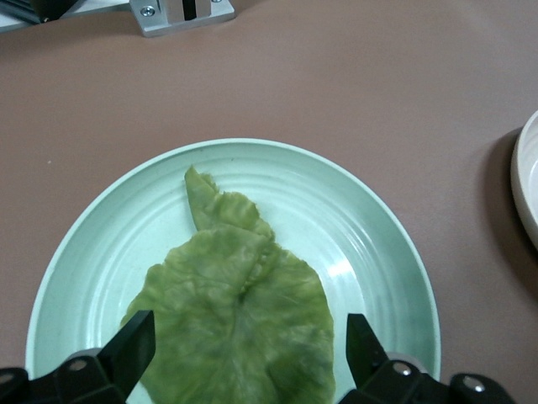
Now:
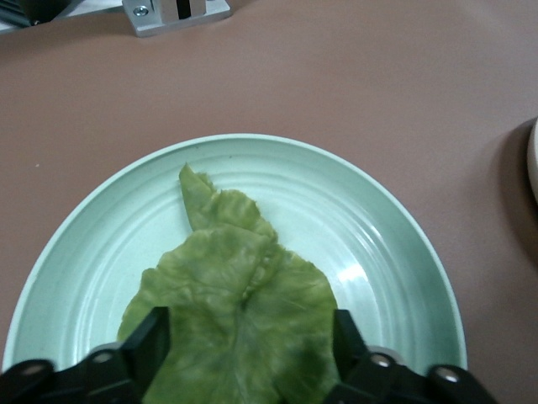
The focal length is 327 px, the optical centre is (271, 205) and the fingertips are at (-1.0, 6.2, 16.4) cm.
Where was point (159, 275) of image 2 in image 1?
[164, 270]
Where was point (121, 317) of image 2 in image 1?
[126, 310]
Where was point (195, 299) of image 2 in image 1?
[197, 292]
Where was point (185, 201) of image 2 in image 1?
[189, 200]
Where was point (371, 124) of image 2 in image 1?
[365, 129]
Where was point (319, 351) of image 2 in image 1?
[308, 341]
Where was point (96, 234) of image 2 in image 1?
[107, 230]
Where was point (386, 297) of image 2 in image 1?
[372, 294]
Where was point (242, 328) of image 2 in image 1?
[239, 318]
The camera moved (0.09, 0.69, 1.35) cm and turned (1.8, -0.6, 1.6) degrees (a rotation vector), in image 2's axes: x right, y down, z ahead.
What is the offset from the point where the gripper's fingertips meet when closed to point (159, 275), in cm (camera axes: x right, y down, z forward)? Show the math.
Same point in image 1: (164, 270)
Lens distortion: small
Corrected for the turn = (164, 270) rotated by (-1.8, 0.6, -1.6) degrees = (169, 283)
Shift in x = 169 - 159 = 10 px
Pixels from centre = 169 - 271 = -102 px
Depth = (focal length × move right - pixels from centre × move ahead) / shift = (327 × 0.09 - (-102) × 1.35) / 10 = (29.43 - (-137.7)) / 10 = 167.13 / 10 = 16.7 cm
Right of the camera = (x - centre x) × depth / focal length = (159 - 271) × 16.7 / 327 = -5.7 cm
Down from the camera = (y - centre y) × depth / focal length = (275 - 205) × 16.7 / 327 = 3.6 cm
From the fingertips = (right, down, depth) - fingertips = (-5.7, 3.6, 16.7) - (-1.0, 6.2, 16.4) = (-4.7, -2.6, 0.3) cm
If I closed now, would that point be between the fingertips? no
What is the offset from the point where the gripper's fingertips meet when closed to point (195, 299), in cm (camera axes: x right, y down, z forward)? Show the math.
Same point in image 1: (197, 292)
Lens distortion: small
Corrected for the turn = (197, 292) rotated by (-1.8, 0.6, -1.6) degrees = (203, 305)
Shift in x = 203 - 195 = 8 px, too small to triangulate
Estimated depth ≈ 15.1 cm
Right of the camera = (x - centre x) × depth / focal length = (195 - 271) × 15.1 / 327 = -3.5 cm
Down from the camera = (y - centre y) × depth / focal length = (299 - 205) × 15.1 / 327 = 4.3 cm
From the fingertips = (right, down, depth) - fingertips = (-3.5, 4.3, 15.1) - (-1.0, 6.2, 16.4) = (-2.5, -1.9, -1.3) cm
If I closed now, would that point be between the fingertips? no
